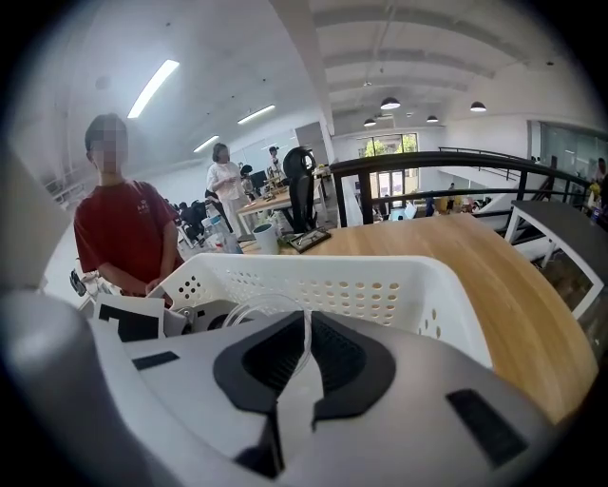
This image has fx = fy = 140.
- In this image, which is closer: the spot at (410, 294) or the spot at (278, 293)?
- The spot at (410, 294)
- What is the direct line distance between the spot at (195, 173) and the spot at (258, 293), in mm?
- 7030 millimeters
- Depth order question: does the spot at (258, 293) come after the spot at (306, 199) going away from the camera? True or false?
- False
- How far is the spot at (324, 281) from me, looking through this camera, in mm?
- 143 millimeters
